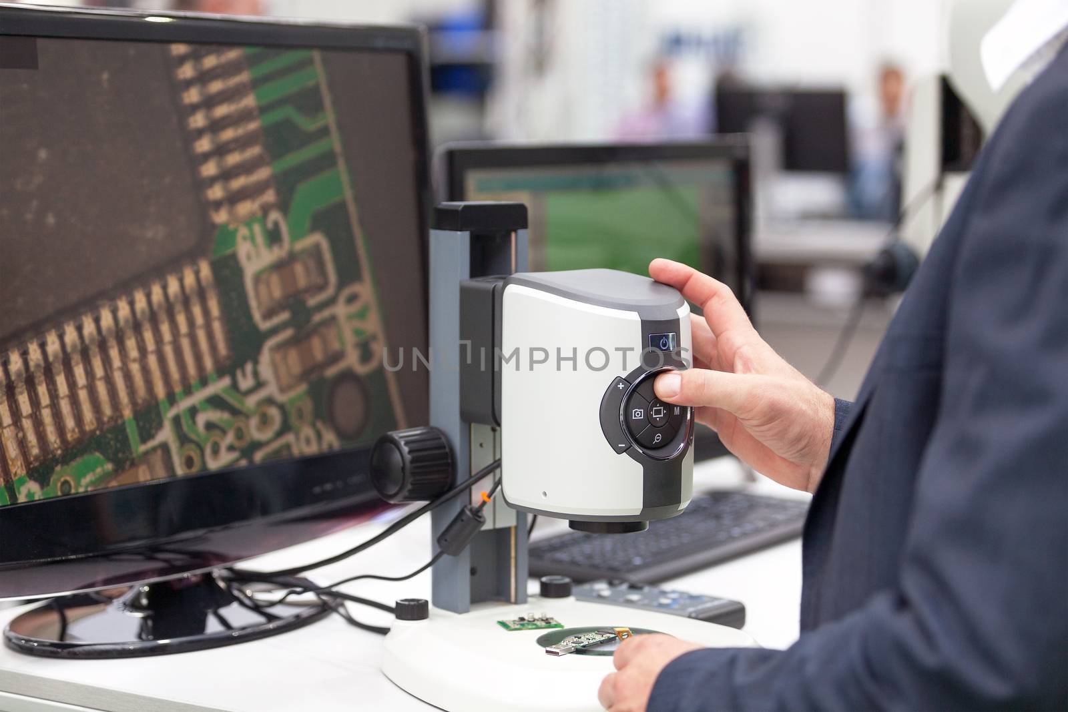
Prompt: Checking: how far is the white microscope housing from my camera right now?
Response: 1.51m

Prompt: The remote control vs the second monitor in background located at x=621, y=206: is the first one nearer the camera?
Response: yes

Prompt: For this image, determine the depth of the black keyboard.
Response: 2.01m

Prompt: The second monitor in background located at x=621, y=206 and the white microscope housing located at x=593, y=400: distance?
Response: 0.68m

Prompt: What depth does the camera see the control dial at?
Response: 1.53m

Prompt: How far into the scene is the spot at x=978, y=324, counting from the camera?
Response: 1.22m

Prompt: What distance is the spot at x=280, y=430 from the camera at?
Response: 1.80m

